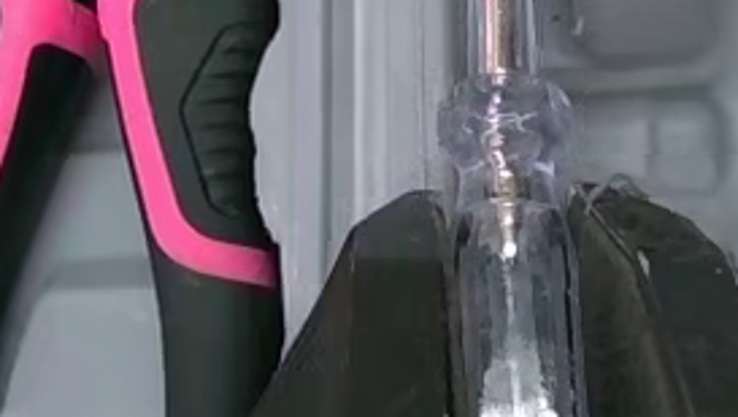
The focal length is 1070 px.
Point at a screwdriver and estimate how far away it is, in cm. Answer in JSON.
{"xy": [504, 117], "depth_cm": 10.1}
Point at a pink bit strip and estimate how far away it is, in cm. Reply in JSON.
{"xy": [233, 261], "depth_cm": 12.0}
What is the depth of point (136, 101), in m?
0.125
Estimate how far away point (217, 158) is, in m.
0.124
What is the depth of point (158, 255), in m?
0.121
